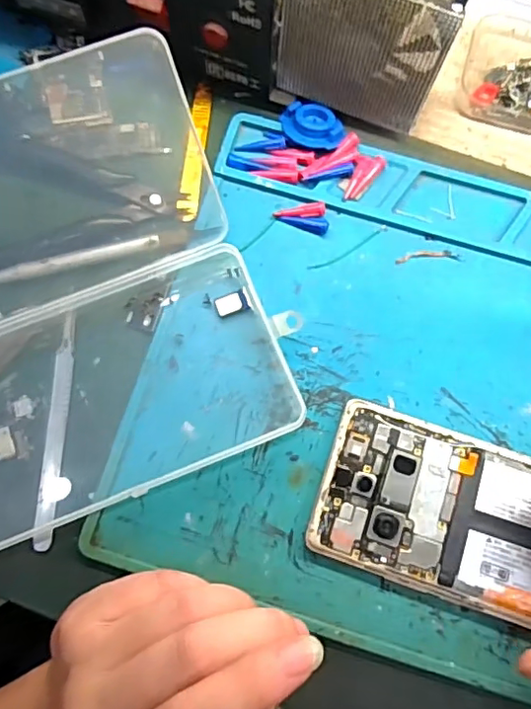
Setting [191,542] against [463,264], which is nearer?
[191,542]

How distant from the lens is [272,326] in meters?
0.28

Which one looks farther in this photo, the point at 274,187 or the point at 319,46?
the point at 274,187

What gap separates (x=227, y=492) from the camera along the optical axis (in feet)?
0.90

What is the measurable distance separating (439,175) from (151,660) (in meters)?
0.27

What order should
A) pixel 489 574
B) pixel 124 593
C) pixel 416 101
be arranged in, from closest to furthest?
pixel 124 593 → pixel 489 574 → pixel 416 101

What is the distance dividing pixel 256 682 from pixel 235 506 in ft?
0.33

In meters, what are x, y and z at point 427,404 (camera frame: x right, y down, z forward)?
(0.081, 0.025, 0.284)

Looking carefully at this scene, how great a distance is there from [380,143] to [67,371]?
0.689ft

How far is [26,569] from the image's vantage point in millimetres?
265

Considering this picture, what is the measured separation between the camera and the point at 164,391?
282mm

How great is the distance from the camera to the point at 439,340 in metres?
0.29

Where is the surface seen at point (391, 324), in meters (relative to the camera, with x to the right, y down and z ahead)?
(0.065, -0.015, 0.291)

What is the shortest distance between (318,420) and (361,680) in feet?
0.39

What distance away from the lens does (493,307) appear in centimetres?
29.2

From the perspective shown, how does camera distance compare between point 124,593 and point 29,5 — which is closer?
point 124,593

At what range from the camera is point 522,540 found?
26.2cm

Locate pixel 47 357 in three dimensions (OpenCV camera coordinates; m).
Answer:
(-0.109, 0.002, 0.285)

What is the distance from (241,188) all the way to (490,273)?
0.14 meters

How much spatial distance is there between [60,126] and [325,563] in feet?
0.88

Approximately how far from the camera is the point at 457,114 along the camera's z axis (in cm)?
32.5

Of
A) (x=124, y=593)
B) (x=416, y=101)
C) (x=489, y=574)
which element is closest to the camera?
(x=124, y=593)

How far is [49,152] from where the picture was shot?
0.31 m
